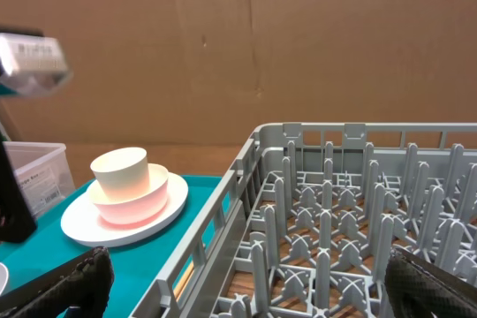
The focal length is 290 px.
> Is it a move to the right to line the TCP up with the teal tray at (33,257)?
no
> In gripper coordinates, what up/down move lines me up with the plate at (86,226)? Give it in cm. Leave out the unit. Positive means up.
-18.3
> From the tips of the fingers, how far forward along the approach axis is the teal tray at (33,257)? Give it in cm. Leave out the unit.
21.4
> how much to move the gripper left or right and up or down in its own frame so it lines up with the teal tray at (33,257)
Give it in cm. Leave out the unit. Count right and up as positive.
[-28.6, -20.5]
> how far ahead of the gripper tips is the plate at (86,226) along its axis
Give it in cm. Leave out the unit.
25.0
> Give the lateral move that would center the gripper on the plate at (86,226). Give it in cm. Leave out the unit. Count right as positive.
-22.8
